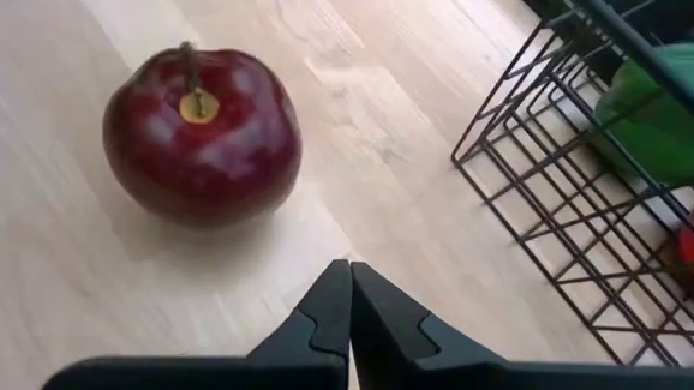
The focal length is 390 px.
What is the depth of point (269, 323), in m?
0.179
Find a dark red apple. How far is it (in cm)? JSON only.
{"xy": [202, 132], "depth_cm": 13.2}
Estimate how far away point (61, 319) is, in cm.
16.2
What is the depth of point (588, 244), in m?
0.232
